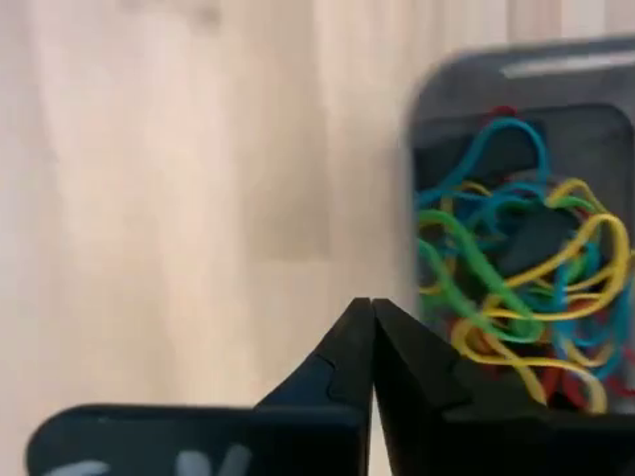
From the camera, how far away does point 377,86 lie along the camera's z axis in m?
0.21

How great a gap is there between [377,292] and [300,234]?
51 mm

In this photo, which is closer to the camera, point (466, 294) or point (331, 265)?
point (466, 294)

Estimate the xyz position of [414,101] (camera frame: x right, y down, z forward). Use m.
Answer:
(0.048, -0.068, 0.213)

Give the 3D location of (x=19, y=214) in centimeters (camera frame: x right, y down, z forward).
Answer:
(-15.8, -1.2, 22.5)

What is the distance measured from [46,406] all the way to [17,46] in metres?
0.19

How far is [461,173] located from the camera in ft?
0.65

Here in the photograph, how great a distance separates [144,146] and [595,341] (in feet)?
0.78

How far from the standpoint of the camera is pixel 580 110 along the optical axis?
212mm

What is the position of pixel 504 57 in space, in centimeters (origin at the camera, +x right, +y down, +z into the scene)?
(9.2, -8.8, 20.9)

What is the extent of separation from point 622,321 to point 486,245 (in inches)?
3.06

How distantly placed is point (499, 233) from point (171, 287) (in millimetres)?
168

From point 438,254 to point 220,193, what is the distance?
0.11 metres

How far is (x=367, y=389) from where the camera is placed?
0.205 ft

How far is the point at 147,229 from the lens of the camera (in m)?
0.23

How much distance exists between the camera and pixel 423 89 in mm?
212

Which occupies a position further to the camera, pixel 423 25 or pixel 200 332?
pixel 200 332

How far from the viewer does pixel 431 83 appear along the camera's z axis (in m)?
0.21

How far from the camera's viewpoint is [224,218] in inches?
8.78

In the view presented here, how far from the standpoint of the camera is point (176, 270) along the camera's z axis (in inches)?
8.95
